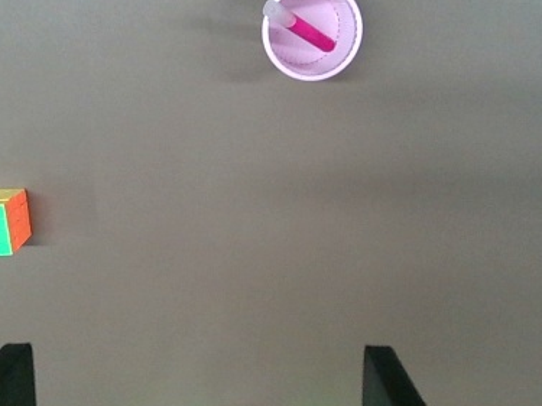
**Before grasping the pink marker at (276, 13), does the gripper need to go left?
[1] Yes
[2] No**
[2]

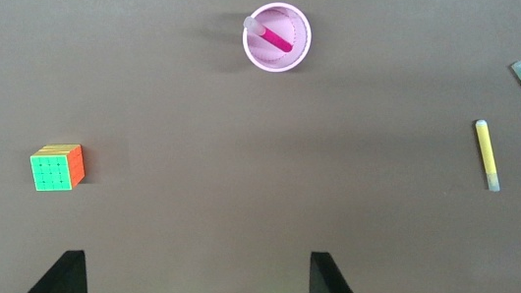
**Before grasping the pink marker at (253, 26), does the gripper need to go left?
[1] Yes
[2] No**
[2]

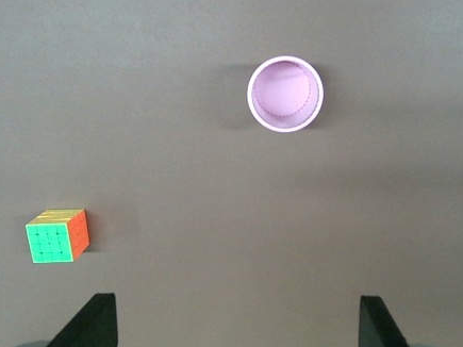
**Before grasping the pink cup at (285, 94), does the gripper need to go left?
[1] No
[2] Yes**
[1]

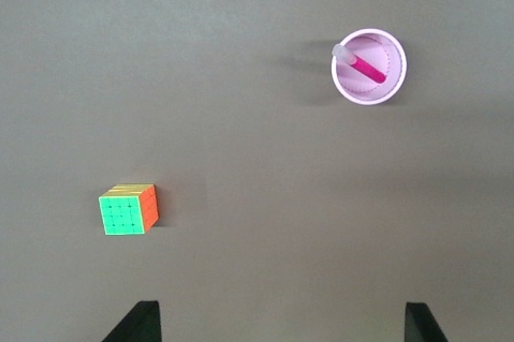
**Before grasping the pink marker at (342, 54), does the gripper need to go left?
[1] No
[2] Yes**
[1]

